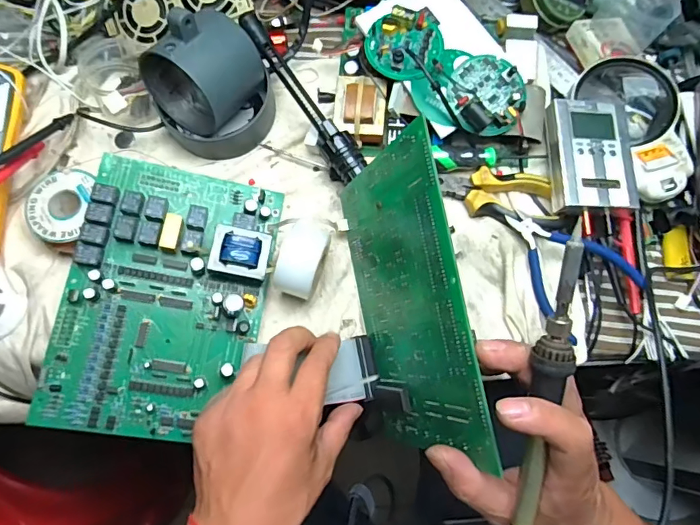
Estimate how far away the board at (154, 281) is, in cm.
40.6
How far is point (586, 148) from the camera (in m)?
0.422
